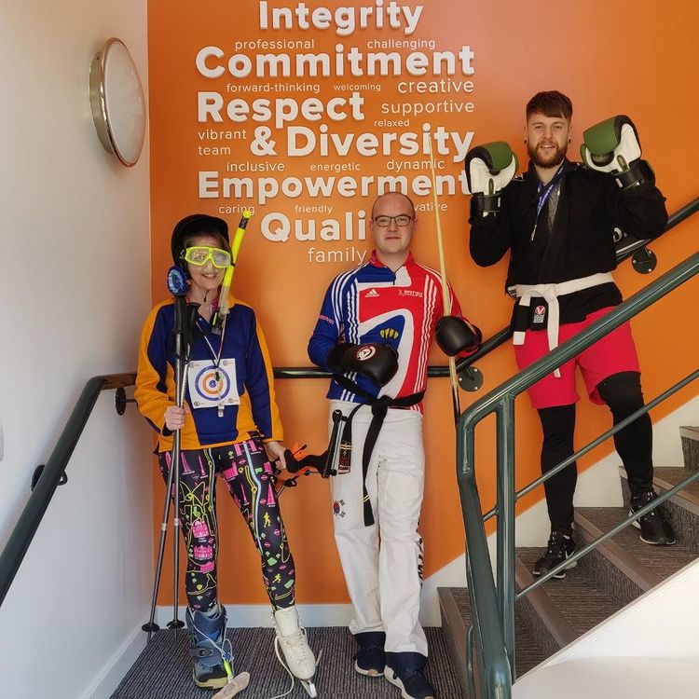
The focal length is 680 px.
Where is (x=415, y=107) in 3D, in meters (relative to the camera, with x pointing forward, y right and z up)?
(2.83, 0.27, 1.00)

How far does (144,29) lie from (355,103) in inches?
37.0

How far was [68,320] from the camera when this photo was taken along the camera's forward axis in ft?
6.95

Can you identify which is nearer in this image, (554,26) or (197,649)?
(197,649)

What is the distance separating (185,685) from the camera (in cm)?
235

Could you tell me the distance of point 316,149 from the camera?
286 centimetres

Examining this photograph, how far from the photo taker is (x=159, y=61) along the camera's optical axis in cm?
288

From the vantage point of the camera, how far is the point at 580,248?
242cm

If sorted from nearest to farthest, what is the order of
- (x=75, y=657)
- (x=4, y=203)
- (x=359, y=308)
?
(x=4, y=203) → (x=75, y=657) → (x=359, y=308)

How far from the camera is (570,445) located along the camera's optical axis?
95.8 inches

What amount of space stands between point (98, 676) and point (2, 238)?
1.46 m

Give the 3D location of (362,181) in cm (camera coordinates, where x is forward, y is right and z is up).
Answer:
(284, 5, 70)

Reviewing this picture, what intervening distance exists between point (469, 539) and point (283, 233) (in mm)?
1789

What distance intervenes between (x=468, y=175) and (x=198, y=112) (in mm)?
1186

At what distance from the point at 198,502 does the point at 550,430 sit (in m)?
1.26

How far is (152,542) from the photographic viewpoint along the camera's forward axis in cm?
284

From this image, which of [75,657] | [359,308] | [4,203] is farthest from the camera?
[359,308]

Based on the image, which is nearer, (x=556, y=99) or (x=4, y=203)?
(x=4, y=203)

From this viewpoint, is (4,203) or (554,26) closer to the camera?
(4,203)

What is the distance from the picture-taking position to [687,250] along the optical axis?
2760 mm

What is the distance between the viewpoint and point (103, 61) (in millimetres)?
2303

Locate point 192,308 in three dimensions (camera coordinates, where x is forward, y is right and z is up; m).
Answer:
(2.32, -0.53, 0.14)

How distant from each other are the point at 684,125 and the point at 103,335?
94.8 inches
